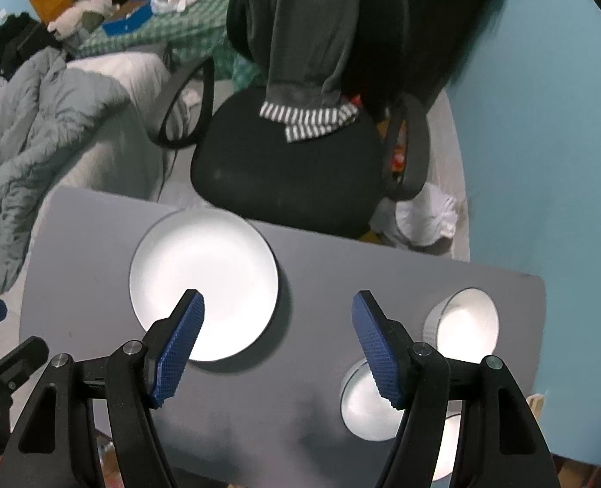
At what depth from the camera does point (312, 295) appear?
325 millimetres

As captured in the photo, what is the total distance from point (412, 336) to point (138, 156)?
3.387ft

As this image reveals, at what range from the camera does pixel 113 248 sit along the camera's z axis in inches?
12.49

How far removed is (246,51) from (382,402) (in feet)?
2.56

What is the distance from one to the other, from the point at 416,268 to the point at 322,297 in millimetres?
135

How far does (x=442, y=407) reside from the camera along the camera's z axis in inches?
2.12

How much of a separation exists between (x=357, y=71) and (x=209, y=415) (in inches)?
29.66

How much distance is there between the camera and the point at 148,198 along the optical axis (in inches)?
38.64

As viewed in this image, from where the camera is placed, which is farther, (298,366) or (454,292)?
(454,292)

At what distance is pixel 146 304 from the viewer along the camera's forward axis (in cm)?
27.3

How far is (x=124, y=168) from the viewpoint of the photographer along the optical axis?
78.6 centimetres

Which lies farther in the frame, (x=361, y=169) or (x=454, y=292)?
(x=361, y=169)

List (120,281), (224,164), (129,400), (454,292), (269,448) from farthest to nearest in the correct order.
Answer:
(224,164) → (454,292) → (120,281) → (269,448) → (129,400)

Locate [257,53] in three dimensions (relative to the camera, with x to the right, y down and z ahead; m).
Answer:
(-0.100, -0.483, 0.549)

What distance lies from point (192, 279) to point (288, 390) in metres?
0.18

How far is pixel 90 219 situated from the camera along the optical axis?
32.3 cm

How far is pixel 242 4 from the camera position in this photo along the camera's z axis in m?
0.42

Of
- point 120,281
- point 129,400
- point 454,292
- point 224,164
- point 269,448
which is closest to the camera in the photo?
point 129,400

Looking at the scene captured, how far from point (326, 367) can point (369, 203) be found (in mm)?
403

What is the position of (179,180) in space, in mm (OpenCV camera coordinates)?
(-529, -275, 1074)

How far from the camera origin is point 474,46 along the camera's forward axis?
1.768 feet

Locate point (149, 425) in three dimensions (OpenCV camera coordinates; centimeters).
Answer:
(-3.6, 4.6, 4.7)

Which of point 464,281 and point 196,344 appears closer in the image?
point 196,344
